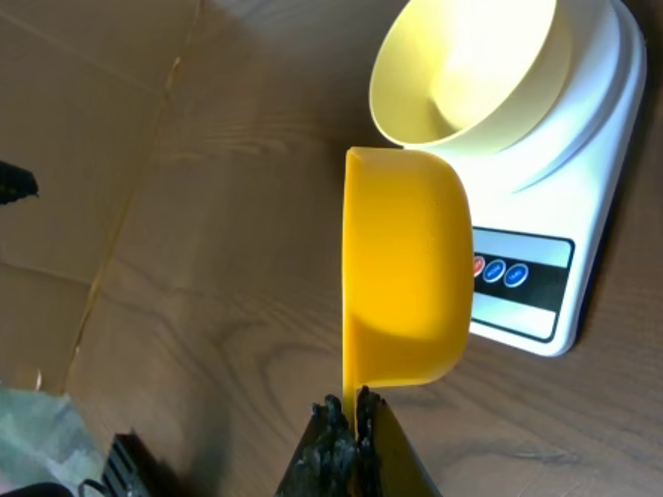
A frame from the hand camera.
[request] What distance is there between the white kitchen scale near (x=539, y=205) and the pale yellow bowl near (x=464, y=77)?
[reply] Taking depth into account, the white kitchen scale near (x=539, y=205) and the pale yellow bowl near (x=464, y=77) are 10.0 cm apart.
